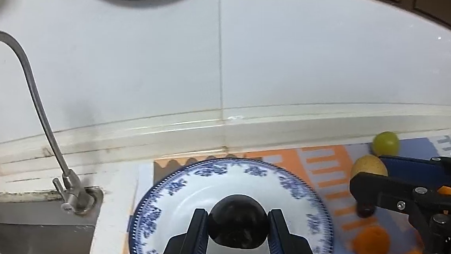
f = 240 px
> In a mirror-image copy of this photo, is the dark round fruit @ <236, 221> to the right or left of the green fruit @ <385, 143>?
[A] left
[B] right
B
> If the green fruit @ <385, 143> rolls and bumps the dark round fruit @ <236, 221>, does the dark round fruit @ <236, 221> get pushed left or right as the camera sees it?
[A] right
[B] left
B
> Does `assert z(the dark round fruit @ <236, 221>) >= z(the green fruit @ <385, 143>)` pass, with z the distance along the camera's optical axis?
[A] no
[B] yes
A
